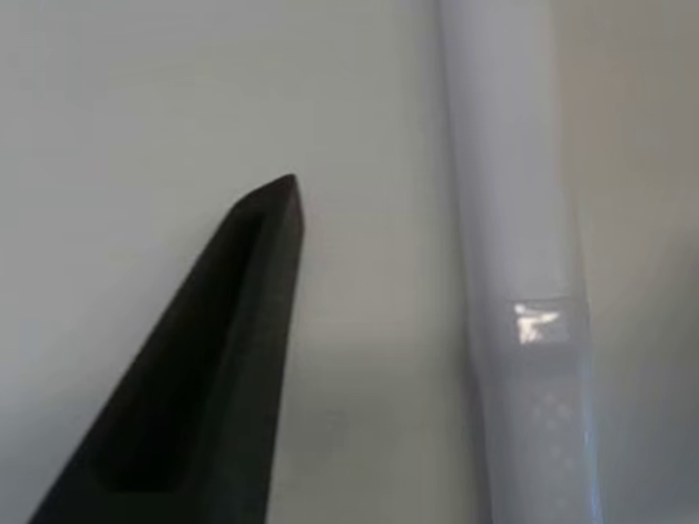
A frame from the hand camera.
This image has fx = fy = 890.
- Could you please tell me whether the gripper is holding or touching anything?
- No, the visible gripper finger does not appear to be holding or touching anything.
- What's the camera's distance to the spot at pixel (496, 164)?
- Close to 13.4 cm.
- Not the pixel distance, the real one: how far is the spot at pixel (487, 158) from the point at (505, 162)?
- About 0.3 cm apart.
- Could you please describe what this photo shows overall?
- The photo is a blurry close-up of a pale, plain surface. A dark, tapered piece, probably a finger of the gripper, points up from the lower left. On the right, a long, pale object with a shiny spot runs from the top to the bottom of the view.
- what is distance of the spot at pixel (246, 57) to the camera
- 14.2 cm from the camera.
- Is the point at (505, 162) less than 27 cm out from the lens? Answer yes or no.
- Yes
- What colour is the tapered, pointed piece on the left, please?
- The tapered piece is black.
